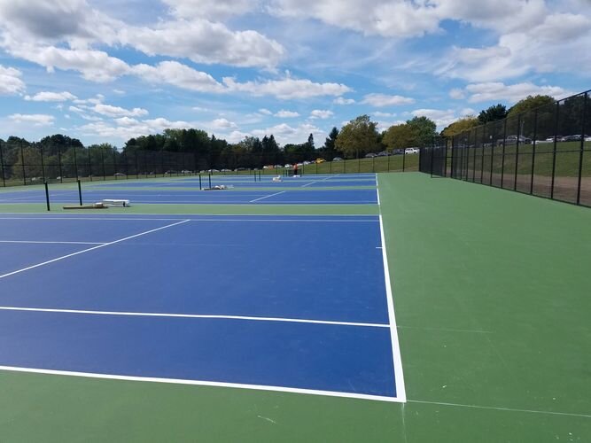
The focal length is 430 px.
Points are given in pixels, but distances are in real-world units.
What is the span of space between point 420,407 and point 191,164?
64594mm

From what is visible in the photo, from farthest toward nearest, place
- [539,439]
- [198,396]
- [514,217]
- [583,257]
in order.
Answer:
[514,217] > [583,257] > [198,396] > [539,439]

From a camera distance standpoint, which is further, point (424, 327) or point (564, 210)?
point (564, 210)

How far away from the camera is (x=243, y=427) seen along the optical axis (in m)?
2.65

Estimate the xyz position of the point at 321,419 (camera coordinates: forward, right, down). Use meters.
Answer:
(2.72, 0.16, 1.25)

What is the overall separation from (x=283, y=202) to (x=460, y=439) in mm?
15563

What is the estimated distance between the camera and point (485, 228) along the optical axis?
10.0 m

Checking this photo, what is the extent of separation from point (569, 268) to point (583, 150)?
8467mm

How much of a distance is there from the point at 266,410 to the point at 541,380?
203cm

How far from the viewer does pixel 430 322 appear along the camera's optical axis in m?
4.34

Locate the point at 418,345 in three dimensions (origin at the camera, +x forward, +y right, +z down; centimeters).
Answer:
(378, 108, 109)

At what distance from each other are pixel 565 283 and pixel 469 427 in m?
3.82

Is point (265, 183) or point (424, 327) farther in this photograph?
point (265, 183)

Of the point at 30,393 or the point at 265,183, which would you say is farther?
the point at 265,183

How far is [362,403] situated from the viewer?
289cm

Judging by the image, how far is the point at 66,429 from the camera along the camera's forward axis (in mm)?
2697

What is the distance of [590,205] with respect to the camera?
13.5 meters

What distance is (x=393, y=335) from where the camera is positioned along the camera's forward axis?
4035 mm

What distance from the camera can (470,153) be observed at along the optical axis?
28.4m

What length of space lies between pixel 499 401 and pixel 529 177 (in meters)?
24.3

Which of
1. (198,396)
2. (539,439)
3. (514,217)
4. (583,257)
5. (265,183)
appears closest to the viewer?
(539,439)

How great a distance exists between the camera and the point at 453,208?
13.9 meters

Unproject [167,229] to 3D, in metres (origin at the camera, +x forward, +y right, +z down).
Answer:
(11.02, -3.26, 0.19)
